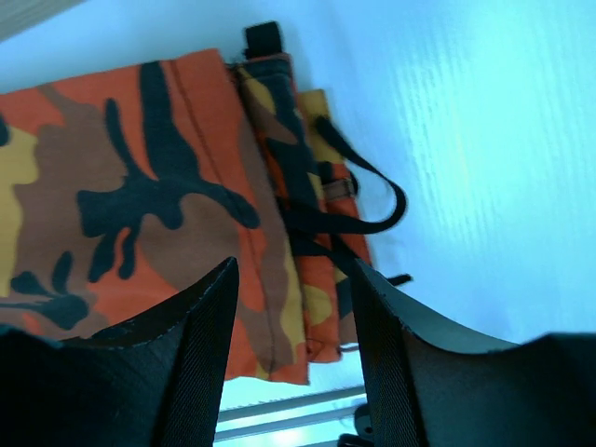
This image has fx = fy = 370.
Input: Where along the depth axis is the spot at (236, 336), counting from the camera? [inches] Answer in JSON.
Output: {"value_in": 8.9}
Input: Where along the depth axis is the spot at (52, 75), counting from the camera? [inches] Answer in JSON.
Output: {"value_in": 8.6}
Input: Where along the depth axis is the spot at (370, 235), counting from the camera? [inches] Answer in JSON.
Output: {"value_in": 9.2}
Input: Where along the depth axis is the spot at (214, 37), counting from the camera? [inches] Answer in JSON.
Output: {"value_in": 8.0}
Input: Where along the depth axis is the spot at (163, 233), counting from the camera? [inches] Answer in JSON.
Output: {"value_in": 8.0}
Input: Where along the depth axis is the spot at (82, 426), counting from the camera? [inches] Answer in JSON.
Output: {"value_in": 1.9}
